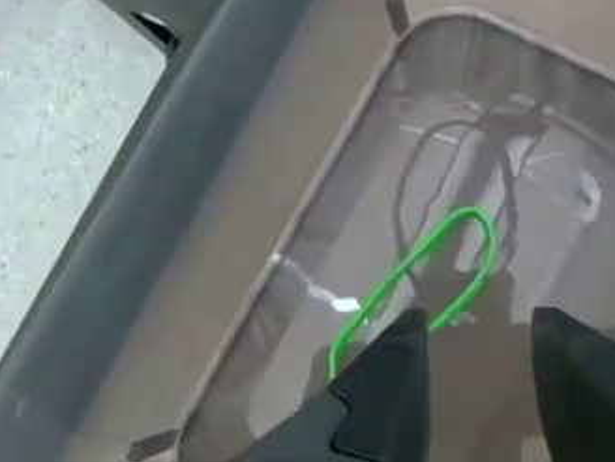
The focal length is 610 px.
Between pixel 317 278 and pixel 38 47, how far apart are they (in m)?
1.220

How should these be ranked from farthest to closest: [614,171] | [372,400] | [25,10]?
[25,10] > [614,171] > [372,400]

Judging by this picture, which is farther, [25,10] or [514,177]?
[25,10]

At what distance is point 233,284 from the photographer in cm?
19.3

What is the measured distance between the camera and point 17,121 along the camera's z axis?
123.0 centimetres

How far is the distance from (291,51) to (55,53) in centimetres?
116.3

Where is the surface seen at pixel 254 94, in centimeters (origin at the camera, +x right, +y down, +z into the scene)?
(-1.6, -4.3, 19.7)

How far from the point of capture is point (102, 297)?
0.190m

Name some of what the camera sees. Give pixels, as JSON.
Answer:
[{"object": "green band", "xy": [419, 284]}]

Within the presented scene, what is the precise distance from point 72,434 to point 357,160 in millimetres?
120

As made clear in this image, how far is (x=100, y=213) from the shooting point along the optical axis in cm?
18.4

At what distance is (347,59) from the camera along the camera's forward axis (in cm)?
19.4

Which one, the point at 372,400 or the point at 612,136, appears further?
the point at 612,136

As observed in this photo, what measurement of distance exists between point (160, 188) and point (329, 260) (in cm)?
5.4

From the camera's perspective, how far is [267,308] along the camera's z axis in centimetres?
19.0

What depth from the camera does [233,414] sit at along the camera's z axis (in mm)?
188

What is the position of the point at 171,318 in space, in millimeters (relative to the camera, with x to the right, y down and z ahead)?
(-40, 27, 196)

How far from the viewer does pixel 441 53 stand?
0.614ft
